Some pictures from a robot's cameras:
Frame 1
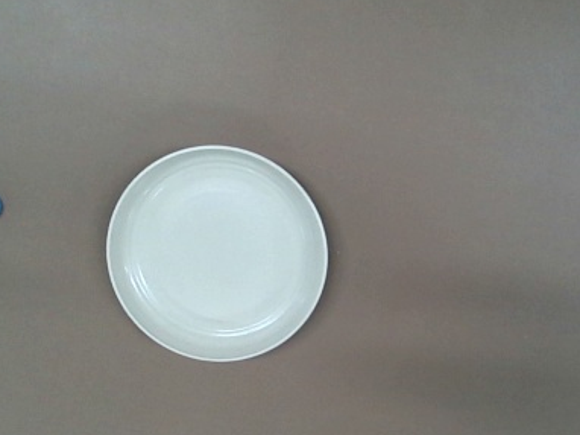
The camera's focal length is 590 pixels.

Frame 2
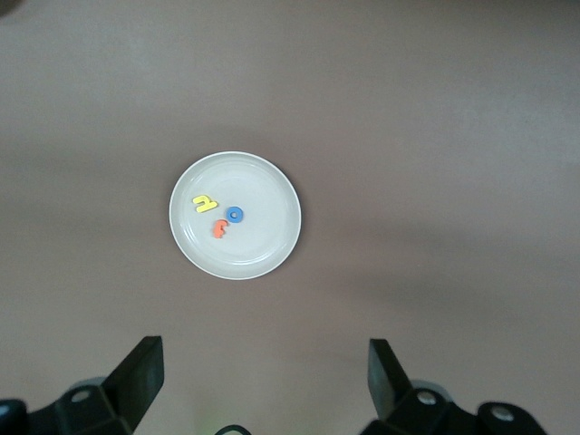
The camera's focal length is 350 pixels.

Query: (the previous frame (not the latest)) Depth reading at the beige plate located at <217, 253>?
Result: 54.9 cm
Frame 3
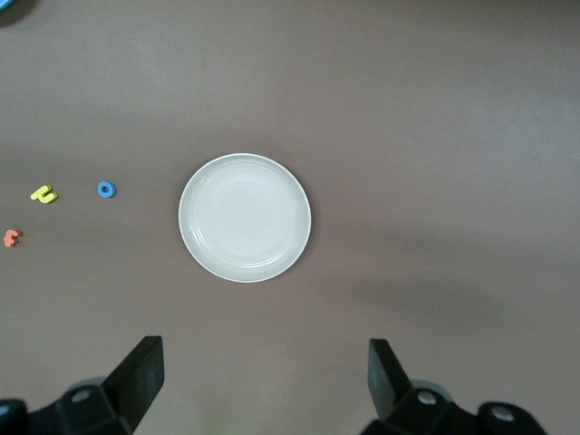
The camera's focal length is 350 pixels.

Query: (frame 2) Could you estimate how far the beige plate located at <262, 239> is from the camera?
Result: 55.7 cm
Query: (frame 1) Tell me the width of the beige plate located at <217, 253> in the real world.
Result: 20.2 cm
